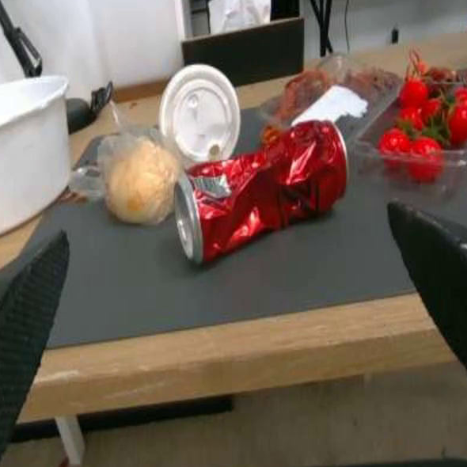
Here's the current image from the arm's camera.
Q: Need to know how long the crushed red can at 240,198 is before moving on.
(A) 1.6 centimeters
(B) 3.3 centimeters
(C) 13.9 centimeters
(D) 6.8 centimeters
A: (C) 13.9 centimeters
